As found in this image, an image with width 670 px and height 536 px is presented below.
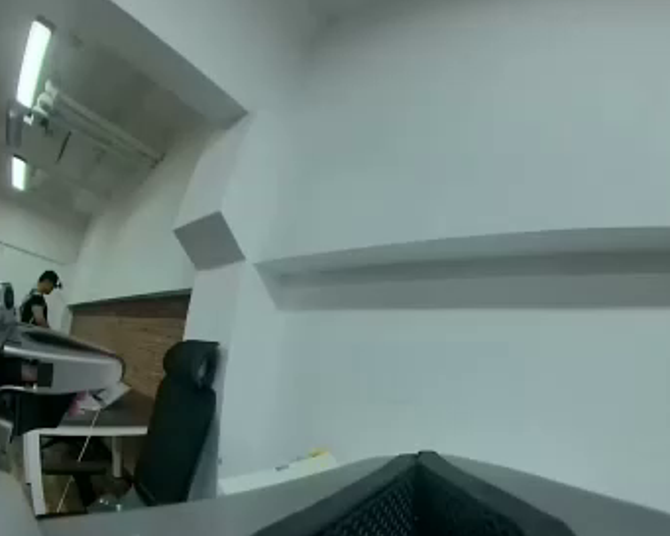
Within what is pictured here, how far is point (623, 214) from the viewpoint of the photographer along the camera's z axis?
1.416 ft

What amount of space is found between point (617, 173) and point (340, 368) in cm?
94.4

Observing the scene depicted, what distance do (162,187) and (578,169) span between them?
2719mm

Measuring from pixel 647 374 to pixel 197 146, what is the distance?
107.24 inches

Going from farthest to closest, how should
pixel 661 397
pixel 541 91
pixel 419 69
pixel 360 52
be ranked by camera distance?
pixel 360 52 > pixel 419 69 > pixel 541 91 > pixel 661 397

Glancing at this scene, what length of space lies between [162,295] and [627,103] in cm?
223.1

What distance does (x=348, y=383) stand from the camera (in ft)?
2.952

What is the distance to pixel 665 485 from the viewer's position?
28.2 centimetres

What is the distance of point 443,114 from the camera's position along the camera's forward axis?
2.685 ft

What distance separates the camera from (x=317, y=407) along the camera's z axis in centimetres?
94.6

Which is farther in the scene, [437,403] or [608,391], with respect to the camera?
[437,403]

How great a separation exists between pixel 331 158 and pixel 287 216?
0.256 meters

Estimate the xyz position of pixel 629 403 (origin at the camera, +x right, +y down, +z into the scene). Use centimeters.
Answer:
(65.2, 29.8, 41.0)

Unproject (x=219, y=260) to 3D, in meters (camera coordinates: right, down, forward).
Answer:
(-0.466, -0.037, 1.222)

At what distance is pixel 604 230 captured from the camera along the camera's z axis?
1.532 feet

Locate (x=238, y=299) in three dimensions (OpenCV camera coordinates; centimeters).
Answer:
(-34.6, 10.7, 108.1)

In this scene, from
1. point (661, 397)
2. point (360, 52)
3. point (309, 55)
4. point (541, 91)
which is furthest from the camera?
point (309, 55)

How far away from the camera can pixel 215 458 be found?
36.47 inches

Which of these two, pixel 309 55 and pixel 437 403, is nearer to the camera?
pixel 437 403

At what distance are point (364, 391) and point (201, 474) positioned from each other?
718mm

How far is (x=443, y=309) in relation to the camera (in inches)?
30.94

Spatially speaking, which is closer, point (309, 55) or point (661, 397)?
point (661, 397)

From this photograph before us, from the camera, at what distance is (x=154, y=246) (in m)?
2.014
